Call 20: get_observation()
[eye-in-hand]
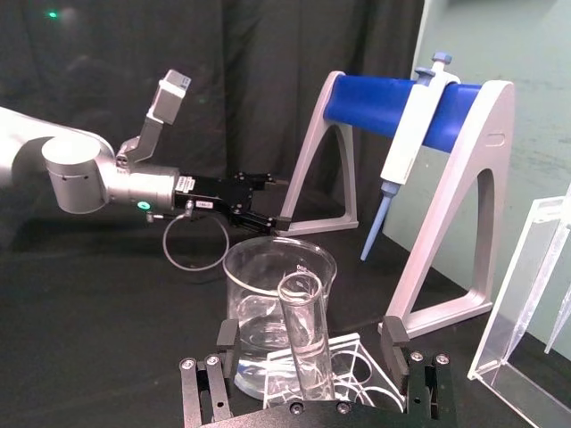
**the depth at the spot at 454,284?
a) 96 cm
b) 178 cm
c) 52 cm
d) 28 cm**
c

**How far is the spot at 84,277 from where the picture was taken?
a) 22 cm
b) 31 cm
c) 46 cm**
c

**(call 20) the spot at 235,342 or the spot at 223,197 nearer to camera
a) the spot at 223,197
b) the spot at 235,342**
b

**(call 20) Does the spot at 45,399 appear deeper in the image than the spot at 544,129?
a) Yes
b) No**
b

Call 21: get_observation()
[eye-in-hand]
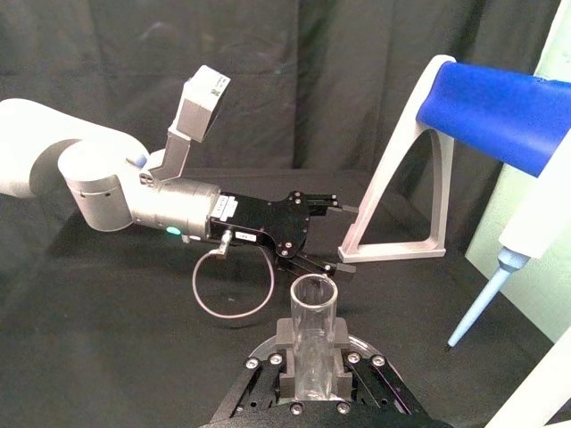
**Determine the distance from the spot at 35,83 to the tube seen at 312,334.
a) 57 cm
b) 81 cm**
b

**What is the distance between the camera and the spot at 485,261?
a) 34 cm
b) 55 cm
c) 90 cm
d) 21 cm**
c

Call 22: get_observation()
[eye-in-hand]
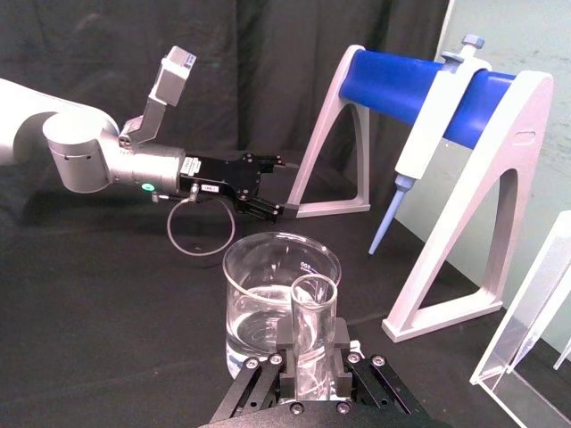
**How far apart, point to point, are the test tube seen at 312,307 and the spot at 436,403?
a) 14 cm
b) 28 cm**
b

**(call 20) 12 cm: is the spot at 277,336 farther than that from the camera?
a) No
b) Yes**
b

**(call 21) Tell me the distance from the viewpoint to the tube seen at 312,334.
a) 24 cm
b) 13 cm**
b

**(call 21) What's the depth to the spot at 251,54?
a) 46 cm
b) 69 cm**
b

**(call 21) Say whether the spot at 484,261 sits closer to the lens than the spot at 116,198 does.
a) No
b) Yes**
a

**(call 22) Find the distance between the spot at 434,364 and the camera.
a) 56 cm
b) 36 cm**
b

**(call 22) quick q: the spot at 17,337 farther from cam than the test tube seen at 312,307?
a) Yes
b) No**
a

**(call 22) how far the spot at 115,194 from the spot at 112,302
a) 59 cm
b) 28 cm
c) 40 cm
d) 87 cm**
b

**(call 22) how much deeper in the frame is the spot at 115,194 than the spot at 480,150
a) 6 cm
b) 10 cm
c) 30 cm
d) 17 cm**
c

